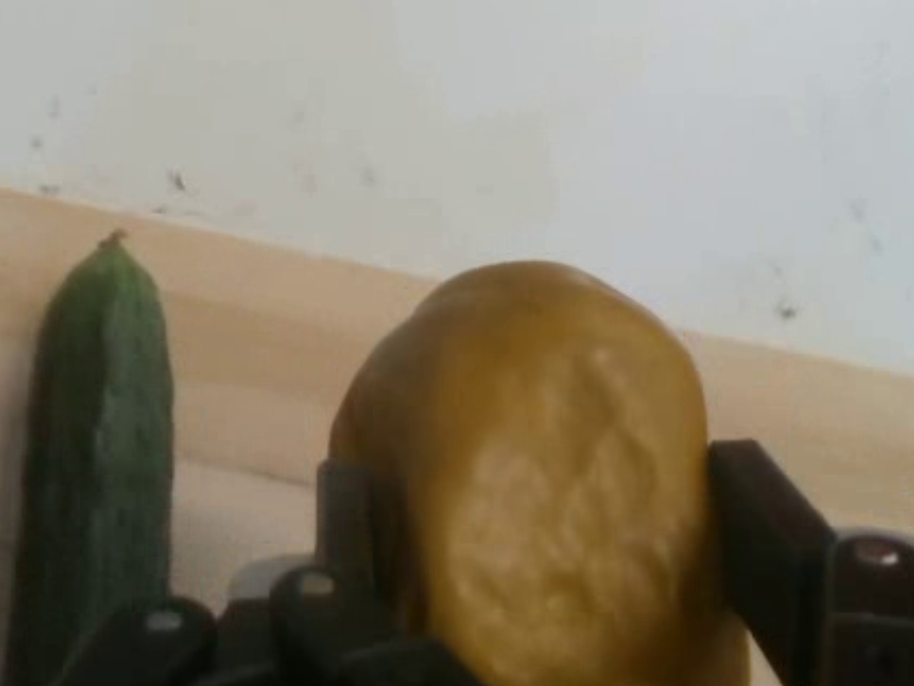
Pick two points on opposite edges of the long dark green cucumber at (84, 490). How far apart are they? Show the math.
Real span ≈ 3.6 cm
Opposite edges: (23, 485), (169, 498)
Span in the image = √((169 − 23)² + (498 − 485)²) = 147 px
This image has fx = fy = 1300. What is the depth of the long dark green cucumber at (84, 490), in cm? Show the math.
Depth = focal length × real span / span in the image = 1300 × 3.6 / 147 = 31.8 cm
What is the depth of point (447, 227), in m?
0.401
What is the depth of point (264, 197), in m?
0.401
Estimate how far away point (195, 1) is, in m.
0.430
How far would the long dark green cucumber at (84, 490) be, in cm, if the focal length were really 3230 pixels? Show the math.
Depth = focal length × real span / span in the image = 3230 × 3.6 / 147 = 79.1 cm
